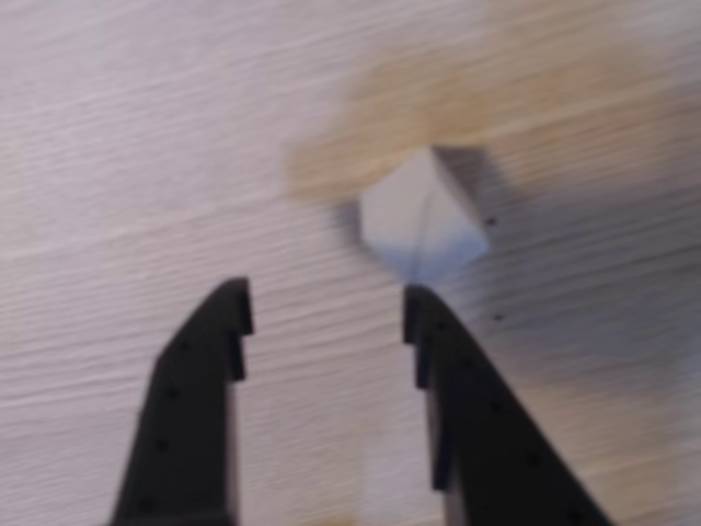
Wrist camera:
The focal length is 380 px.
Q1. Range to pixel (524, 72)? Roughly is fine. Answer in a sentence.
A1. From the viewpoint of this photo, pixel (524, 72) is 14 centimetres away.

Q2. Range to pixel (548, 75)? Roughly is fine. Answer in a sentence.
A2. From the viewpoint of this photo, pixel (548, 75) is 14 centimetres away.

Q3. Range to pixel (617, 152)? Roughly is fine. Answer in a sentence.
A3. From the viewpoint of this photo, pixel (617, 152) is 15 centimetres away.

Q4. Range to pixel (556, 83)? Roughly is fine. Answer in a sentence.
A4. From the viewpoint of this photo, pixel (556, 83) is 14 centimetres away.

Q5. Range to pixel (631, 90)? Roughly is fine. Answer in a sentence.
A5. From the viewpoint of this photo, pixel (631, 90) is 14 centimetres away.

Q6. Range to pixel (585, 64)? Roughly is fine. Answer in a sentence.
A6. From the viewpoint of this photo, pixel (585, 64) is 14 centimetres away.

